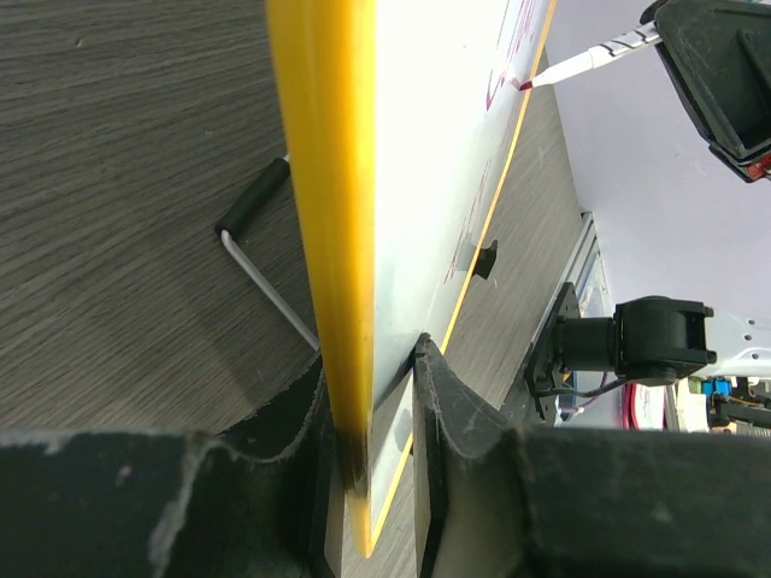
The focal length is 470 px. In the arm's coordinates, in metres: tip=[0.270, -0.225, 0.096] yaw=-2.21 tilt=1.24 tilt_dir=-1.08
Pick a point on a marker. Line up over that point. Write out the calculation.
Marker: at (606, 53)
Where the gripper would land: (219, 353)
Error right in the image ≈ 0.110 m
Error up in the image ≈ 0.143 m
Image right, in the arm's axes = (cos(yaw), sin(yaw)) = (cos(-2.21), sin(-2.21)) = (-0.597, -0.803)
Image up, in the arm's axes = (-sin(yaw), cos(yaw)) = (0.803, -0.597)
Move = error right * image right + error up * image up = 0.110 * (-0.597, -0.803) + 0.143 * (0.803, -0.597) = (0.049, -0.174) m
Goal = tip + move = (0.270, -0.225) + (0.049, -0.174) = (0.319, -0.399) m
Distance to move = sqrt(0.049^2 + (-0.174)^2) = 0.181 m
Lined up already (within 0.02 m)? 0.181 >= 0.02, so no
